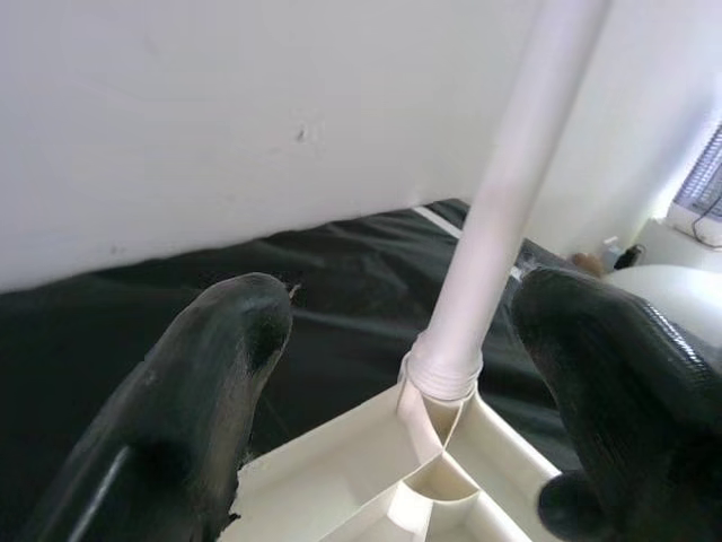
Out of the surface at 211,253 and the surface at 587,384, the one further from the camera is the surface at 211,253.
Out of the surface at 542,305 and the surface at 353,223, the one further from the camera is the surface at 353,223.
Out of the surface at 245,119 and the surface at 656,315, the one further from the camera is the surface at 245,119.
